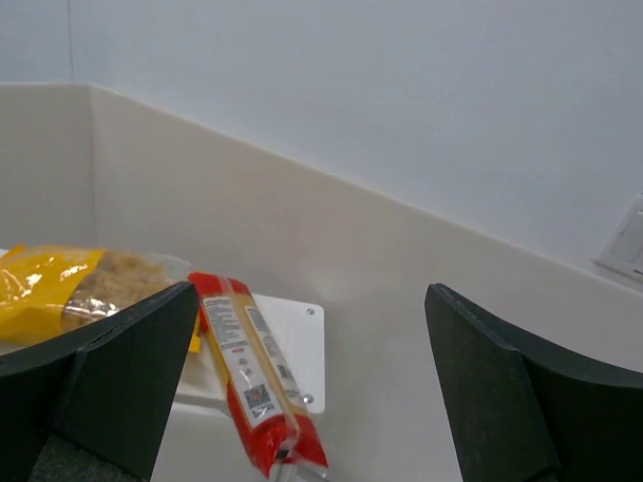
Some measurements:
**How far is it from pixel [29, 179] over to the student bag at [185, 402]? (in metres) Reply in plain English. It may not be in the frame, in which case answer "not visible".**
not visible

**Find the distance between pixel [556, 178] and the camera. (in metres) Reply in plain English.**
Somewhere near 0.45 meters.

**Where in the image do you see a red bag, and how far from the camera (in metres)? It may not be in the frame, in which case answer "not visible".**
[248, 373], 0.44 meters

